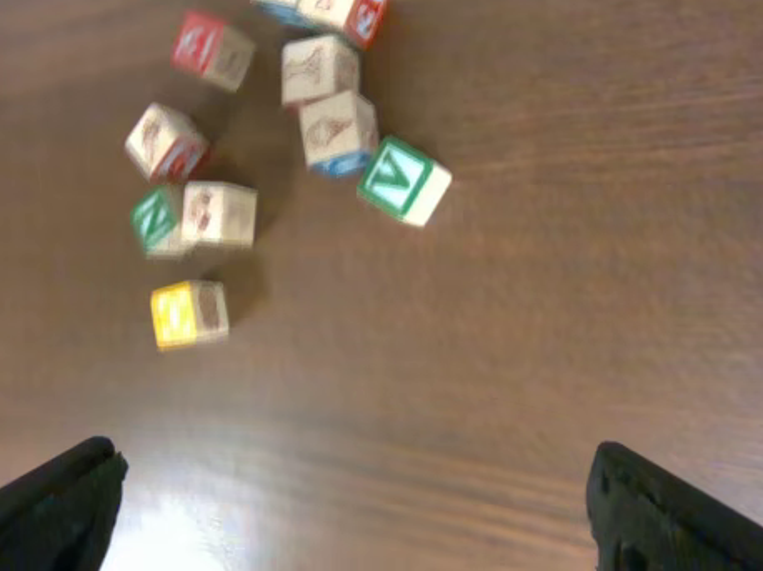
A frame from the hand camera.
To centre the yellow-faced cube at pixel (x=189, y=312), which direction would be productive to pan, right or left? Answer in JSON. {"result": "left"}
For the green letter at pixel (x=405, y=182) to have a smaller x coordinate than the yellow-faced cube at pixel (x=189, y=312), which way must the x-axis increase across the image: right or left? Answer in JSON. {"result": "left"}
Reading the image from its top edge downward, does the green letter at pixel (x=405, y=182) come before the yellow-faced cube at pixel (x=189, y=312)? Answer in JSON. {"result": "yes"}
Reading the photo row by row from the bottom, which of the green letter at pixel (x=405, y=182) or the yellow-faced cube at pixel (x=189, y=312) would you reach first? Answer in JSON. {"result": "the yellow-faced cube"}
